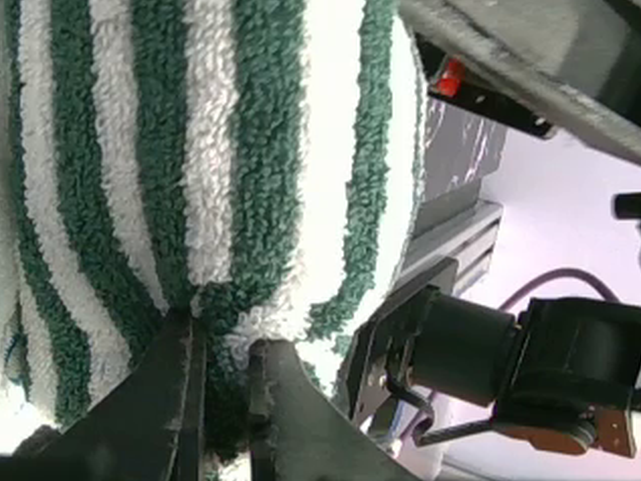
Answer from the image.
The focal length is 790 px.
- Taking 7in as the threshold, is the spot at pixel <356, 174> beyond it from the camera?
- No
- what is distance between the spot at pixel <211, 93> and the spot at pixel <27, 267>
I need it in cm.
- They're about 5.8cm apart.
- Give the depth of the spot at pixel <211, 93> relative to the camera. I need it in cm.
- 12.0cm.
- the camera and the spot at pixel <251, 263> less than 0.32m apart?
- Yes
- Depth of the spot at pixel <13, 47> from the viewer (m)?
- The camera is 0.133m from the spot at pixel <13, 47>.
